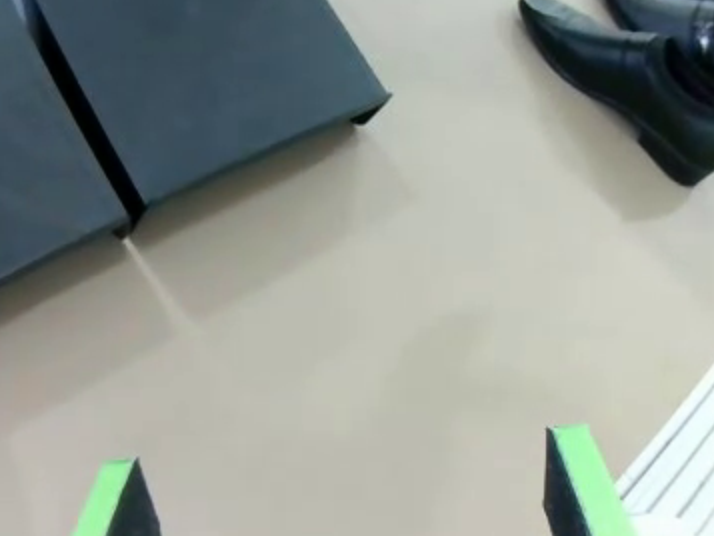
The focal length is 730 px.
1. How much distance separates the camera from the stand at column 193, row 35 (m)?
The camera is 0.496 m from the stand at column 193, row 35.
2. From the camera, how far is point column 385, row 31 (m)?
The camera is 0.677 m from point column 385, row 31.
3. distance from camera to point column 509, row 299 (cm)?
Around 56.2 cm.
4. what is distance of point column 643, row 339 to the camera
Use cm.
That's 57.8 cm.
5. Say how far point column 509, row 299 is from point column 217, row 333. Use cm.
Just about 22.8 cm.
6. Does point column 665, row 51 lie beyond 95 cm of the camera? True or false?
False
